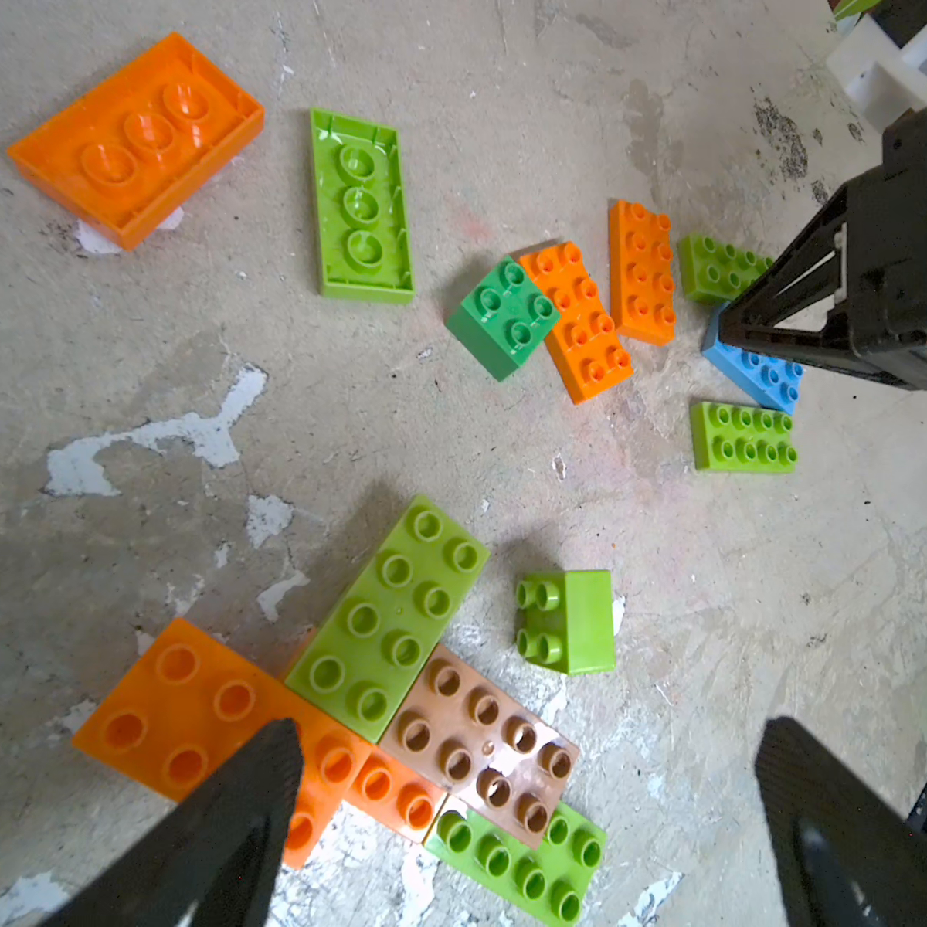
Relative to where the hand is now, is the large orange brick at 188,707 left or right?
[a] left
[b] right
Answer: a
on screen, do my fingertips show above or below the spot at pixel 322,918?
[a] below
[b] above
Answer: b
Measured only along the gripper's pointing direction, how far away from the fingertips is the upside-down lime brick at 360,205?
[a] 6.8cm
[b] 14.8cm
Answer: b
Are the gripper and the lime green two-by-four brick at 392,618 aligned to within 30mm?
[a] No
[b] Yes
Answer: a
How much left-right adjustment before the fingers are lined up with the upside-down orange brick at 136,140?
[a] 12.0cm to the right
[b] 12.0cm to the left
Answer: b
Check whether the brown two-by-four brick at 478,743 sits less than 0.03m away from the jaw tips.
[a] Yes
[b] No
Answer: b
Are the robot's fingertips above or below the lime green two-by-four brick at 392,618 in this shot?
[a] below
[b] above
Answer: a
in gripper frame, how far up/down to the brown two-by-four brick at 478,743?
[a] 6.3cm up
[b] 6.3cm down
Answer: b
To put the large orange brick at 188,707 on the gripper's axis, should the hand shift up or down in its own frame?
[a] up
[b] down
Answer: b
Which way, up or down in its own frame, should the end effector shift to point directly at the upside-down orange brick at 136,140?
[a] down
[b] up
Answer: b
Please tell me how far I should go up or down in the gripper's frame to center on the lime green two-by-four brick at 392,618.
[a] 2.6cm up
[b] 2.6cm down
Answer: b
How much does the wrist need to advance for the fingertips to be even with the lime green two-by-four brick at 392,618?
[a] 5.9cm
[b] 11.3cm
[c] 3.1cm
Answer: a
